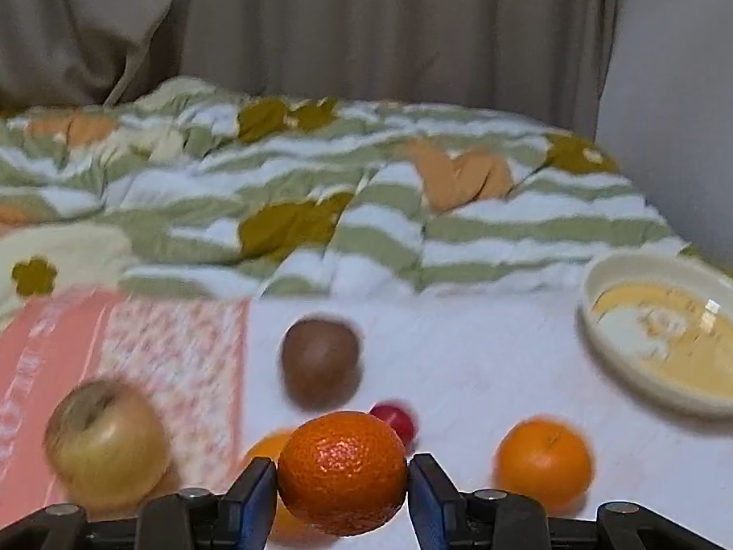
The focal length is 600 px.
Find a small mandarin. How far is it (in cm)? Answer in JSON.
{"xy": [343, 473], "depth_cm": 14.1}
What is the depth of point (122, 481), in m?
0.293
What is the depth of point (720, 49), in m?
0.929
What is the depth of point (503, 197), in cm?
103.5
